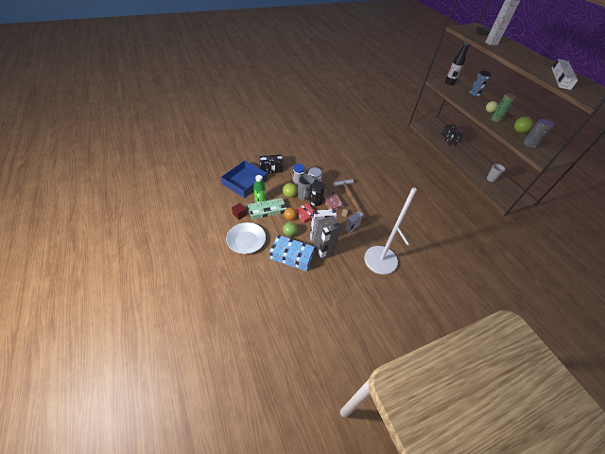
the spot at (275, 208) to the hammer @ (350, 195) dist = 0.4 m
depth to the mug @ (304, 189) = 1.5 m
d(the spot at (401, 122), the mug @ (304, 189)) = 1.1 m
